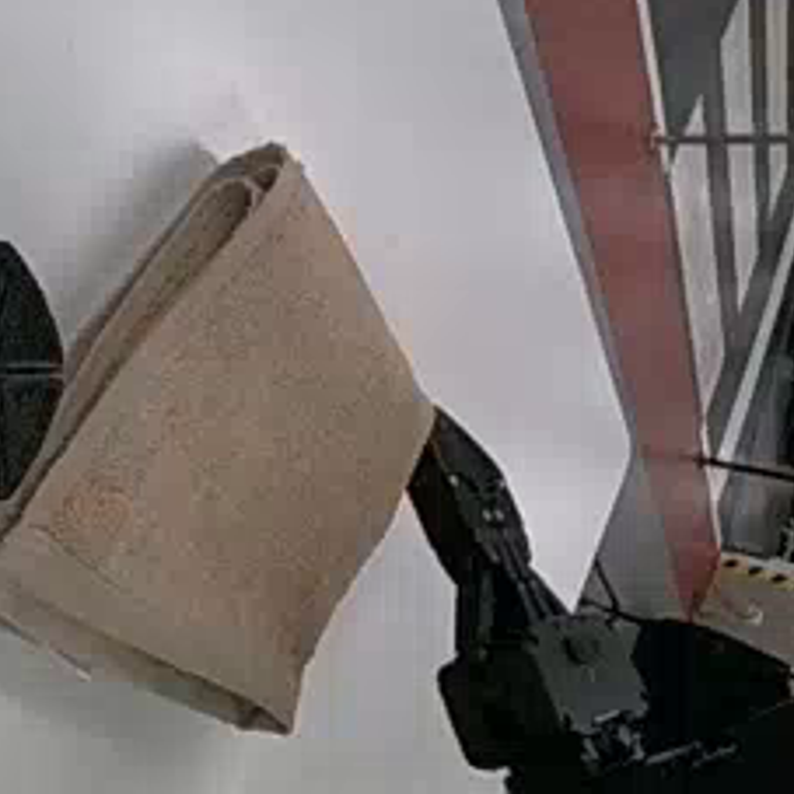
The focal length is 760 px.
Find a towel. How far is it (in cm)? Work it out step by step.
Position in the image: (222, 442)
Opposite edges: (109, 673), (329, 217)
Size in the image = sqrt((329 - 109)^2 + (673 - 217)^2) = 506 px
Actual size: about 20.1 cm
Distance = focal length * actual size / size in the image = 760 * 20.1 / 506 = 30.2 cm
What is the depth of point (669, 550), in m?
4.928
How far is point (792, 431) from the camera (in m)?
8.312
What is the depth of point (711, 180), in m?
4.169
